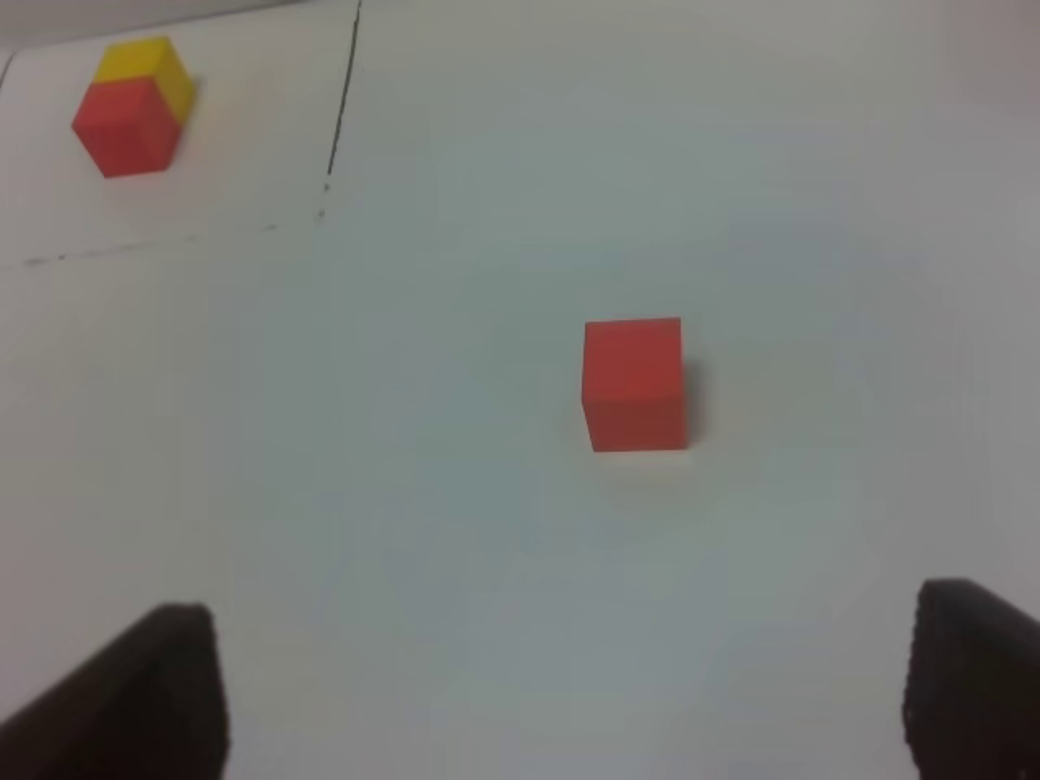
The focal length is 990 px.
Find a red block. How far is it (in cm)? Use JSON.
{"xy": [634, 385], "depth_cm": 39.5}
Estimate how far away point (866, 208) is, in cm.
49.0
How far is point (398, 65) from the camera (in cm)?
63.2
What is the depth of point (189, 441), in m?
0.467
